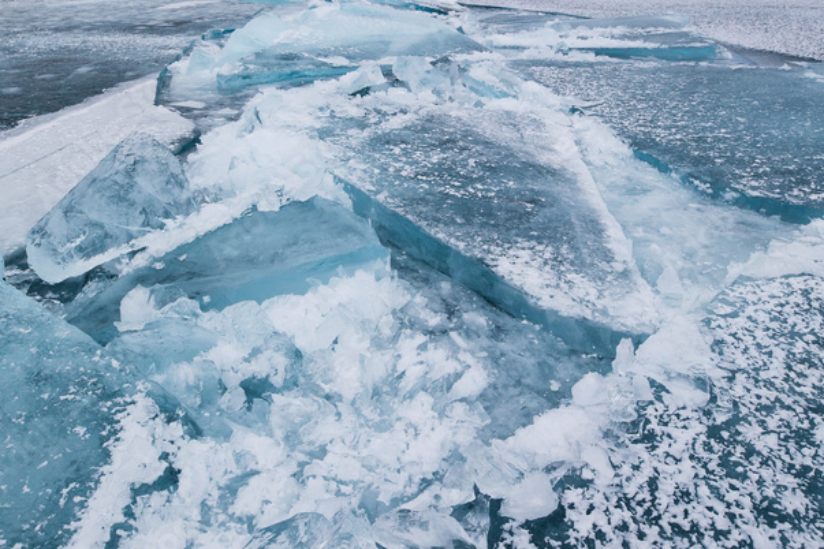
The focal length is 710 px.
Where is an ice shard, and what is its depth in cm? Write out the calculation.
Location: (498, 213)
Edges: (342, 123), (653, 317)
Span in the image = √((653 − 342)² + (317 − 123)²) = 367 px
Real span ≈ 170.0 cm
Depth = focal length × real span ÷ span in the image = 710 × 170.0 ÷ 367 = 328.9 cm
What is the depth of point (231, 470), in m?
2.147
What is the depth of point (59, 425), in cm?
222.7
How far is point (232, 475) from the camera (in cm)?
213.6
